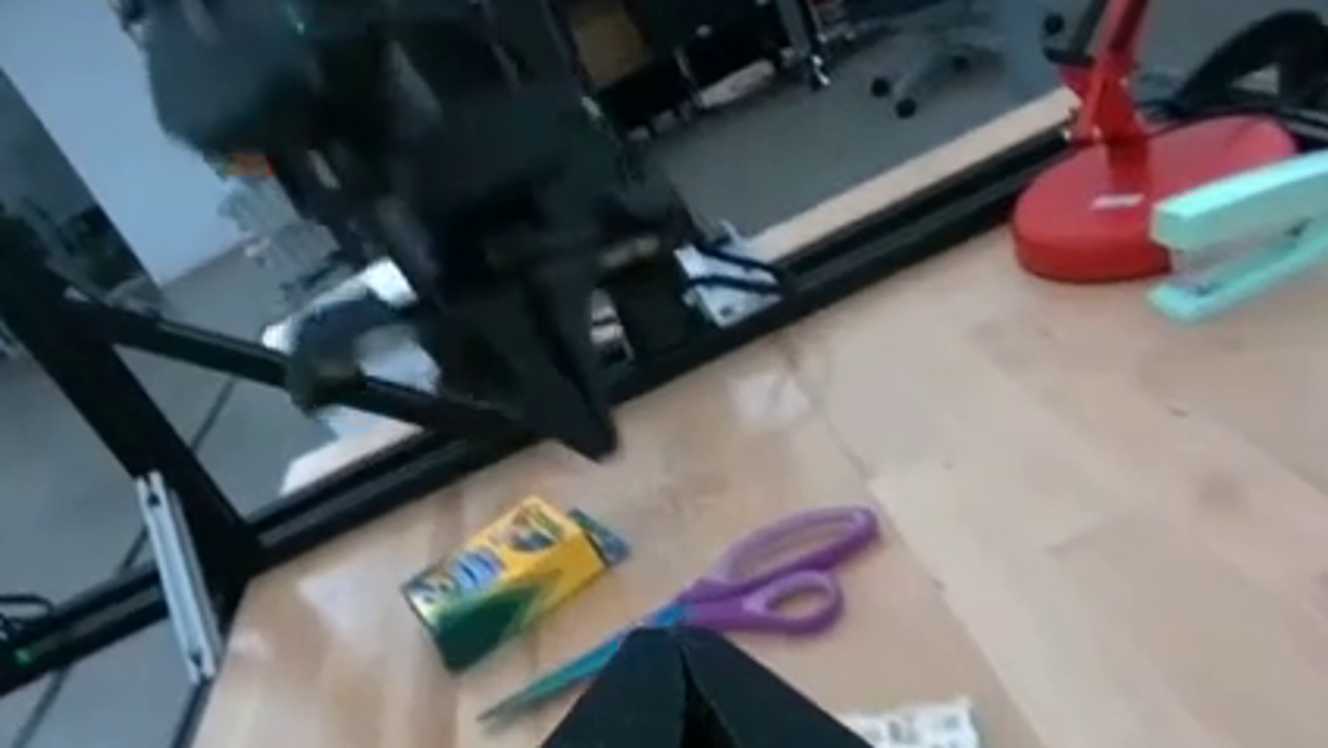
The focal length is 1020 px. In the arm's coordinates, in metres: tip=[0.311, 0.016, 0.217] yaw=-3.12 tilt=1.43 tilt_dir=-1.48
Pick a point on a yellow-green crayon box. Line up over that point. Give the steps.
Yellow-green crayon box: at (543, 552)
Spot straight below the gripper: below the image
Error right in the image: about -0.127 m
Error up in the image: about 0.375 m
Image right, in the arm's axes = (cos(yaw), sin(yaw)) = (cos(-3.12), sin(-3.12)) = (-1.000, -0.022)
Image up, in the arm's axes = (-sin(yaw), cos(yaw)) = (0.022, -1.000)
Move = error right * image right + error up * image up = -0.127 * (-1.000, -0.022) + 0.375 * (0.022, -1.000) = (0.135, -0.372) m
Goal = tip + move = (0.311, 0.016) + (0.135, -0.372) = (0.446, -0.356) m
Length of the move = sqrt(0.135^2 + (-0.372)^2) = 0.396 m
Lined up before moving (within 0.02 m)? 0.396 >= 0.02, so no
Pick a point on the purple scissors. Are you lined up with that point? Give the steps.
Purple scissors: at (765, 593)
Spot straight below the gripper: below the image
Error right in the image: about -0.021 m
Error up in the image: about 0.302 m
Image right, in the arm's axes = (cos(yaw), sin(yaw)) = (cos(-3.12), sin(-3.12)) = (-1.000, -0.022)
Image up, in the arm's axes = (-sin(yaw), cos(yaw)) = (0.022, -1.000)
Move = error right * image right + error up * image up = -0.021 * (-1.000, -0.022) + 0.302 * (0.022, -1.000) = (0.028, -0.302) m
Goal = tip + move = (0.311, 0.016) + (0.028, -0.302) = (0.339, -0.286) m
Length of the move = sqrt(0.028^2 + (-0.302)^2) = 0.303 m
Lined up (within 0.02 m)? 0.303 >= 0.02, so no
